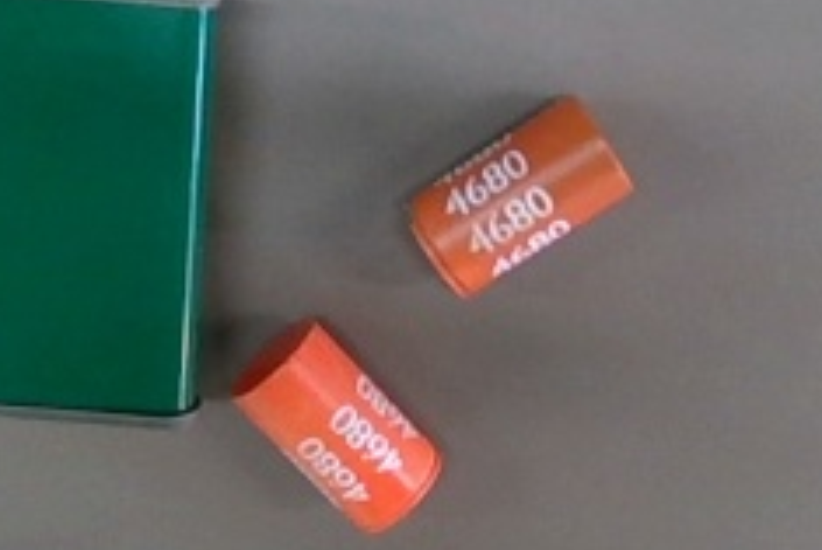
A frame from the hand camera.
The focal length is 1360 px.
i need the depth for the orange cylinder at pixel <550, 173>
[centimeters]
About 51 centimeters.
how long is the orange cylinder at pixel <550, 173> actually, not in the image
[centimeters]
About 8 centimeters.
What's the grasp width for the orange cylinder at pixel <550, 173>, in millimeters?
About 46 millimeters.
